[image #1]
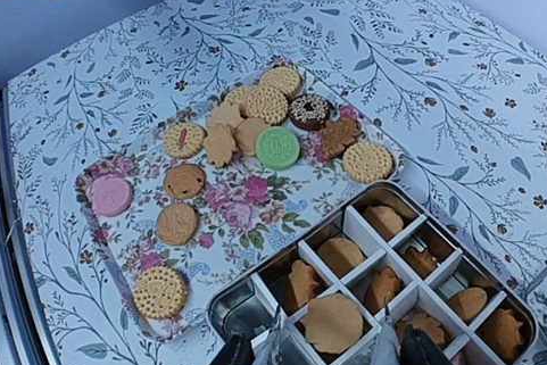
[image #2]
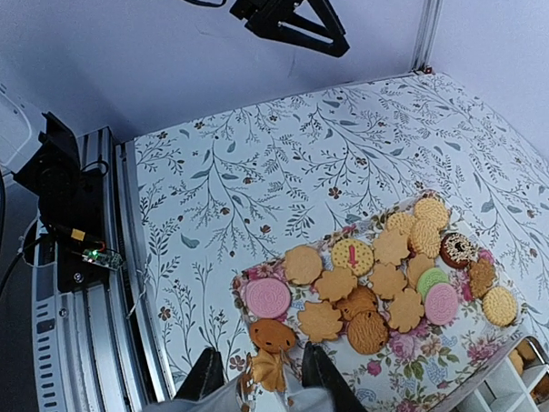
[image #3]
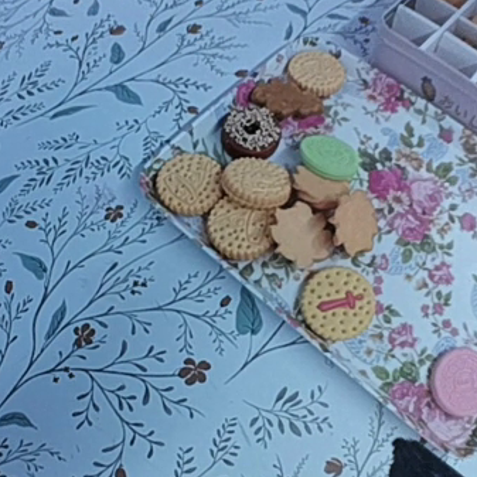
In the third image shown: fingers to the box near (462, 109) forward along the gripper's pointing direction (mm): 274
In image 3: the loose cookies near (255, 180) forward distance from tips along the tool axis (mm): 238
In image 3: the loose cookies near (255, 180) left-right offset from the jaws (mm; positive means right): +44
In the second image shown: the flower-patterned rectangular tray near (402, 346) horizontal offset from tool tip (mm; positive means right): +140
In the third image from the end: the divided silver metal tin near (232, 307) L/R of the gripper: left
